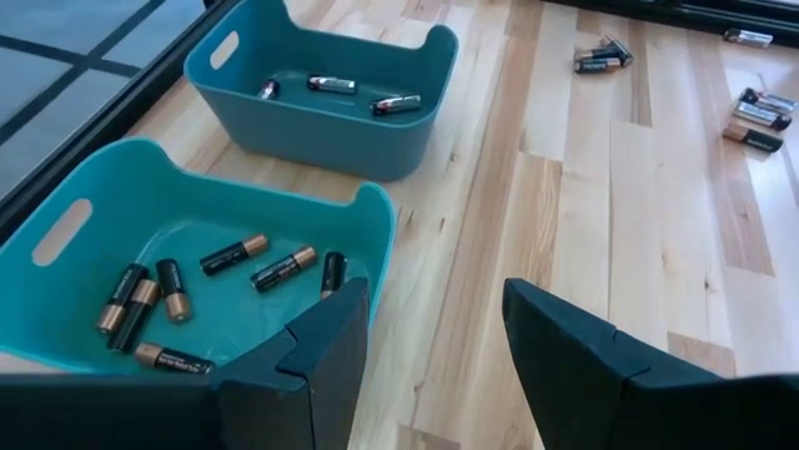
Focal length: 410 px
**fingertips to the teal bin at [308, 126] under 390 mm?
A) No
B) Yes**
B

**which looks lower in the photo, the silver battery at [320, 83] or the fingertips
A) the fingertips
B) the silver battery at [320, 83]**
A

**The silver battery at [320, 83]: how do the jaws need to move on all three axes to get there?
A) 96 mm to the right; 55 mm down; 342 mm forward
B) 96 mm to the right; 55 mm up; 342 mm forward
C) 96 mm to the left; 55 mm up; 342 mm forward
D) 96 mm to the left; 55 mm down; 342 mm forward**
C

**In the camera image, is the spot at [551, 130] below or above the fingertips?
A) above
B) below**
A

